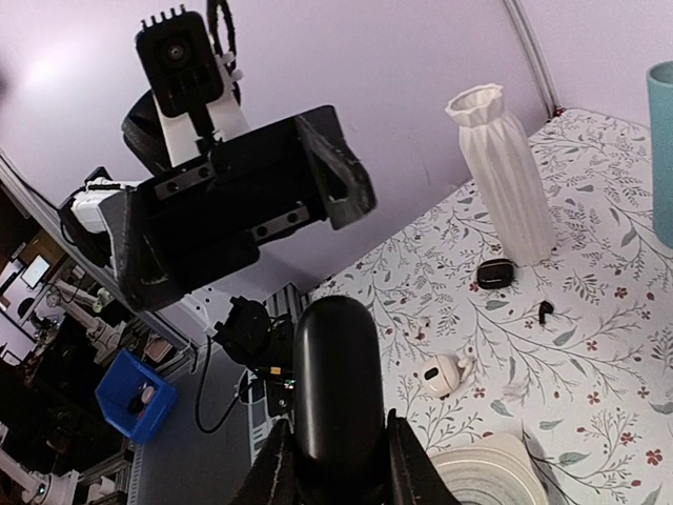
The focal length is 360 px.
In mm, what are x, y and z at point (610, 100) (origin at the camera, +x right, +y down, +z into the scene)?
(528, -291, 514)

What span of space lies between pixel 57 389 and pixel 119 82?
3426 mm

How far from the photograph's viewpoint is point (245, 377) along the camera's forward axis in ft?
2.064

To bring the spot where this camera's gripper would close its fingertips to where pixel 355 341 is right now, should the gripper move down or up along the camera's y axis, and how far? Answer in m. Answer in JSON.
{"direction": "up", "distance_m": 0.030}

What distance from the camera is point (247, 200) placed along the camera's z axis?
0.193 m

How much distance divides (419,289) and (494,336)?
0.523 ft

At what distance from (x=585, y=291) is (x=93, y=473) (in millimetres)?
1089

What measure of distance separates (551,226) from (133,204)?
0.468 metres

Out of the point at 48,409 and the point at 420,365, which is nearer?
the point at 420,365

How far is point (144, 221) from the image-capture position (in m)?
0.166

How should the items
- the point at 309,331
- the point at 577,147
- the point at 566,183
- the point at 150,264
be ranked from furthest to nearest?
the point at 577,147 > the point at 566,183 > the point at 150,264 > the point at 309,331

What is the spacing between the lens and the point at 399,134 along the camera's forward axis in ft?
2.209

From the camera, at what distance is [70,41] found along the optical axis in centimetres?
44.6

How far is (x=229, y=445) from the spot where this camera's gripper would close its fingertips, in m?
0.537

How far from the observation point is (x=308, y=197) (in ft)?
0.687

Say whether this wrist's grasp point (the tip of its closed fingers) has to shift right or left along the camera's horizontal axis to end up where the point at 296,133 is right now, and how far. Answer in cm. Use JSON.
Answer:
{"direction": "left", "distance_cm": 2.4}

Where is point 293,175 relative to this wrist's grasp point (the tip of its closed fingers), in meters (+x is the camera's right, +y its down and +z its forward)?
(-0.026, -0.095, 0.104)

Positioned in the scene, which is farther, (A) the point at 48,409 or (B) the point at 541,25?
(A) the point at 48,409

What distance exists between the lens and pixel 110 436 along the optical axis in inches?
93.60

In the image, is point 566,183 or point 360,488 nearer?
point 360,488

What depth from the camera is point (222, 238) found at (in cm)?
19.1

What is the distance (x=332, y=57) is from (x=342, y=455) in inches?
25.32

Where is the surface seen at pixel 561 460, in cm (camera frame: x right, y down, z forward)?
(21.4, 20.1, 25.8)

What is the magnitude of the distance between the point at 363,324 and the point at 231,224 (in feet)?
0.418

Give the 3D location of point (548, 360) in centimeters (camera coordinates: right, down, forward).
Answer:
(23.6, 12.3, 34.2)

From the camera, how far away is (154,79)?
14.5 centimetres

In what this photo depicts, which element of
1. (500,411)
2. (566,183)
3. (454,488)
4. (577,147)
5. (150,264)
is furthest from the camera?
(577,147)
